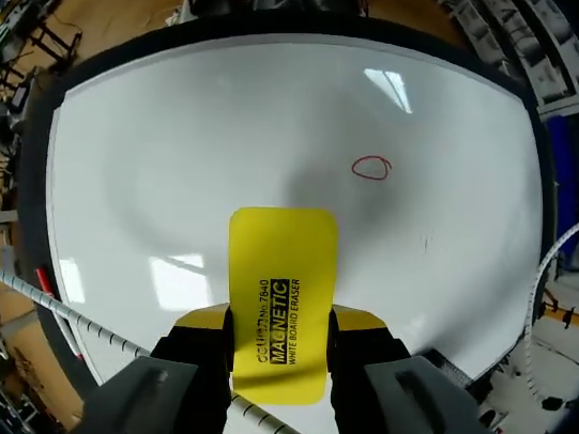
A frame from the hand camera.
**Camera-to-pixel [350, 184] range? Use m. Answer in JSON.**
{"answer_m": 0.200}

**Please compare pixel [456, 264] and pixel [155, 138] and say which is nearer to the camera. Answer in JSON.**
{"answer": "pixel [155, 138]"}

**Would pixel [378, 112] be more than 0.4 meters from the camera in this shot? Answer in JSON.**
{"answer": false}

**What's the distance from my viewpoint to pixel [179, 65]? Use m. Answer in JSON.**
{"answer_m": 0.176}

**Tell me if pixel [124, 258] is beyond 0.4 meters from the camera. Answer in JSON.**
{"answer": false}

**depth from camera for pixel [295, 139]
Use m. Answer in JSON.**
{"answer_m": 0.193}

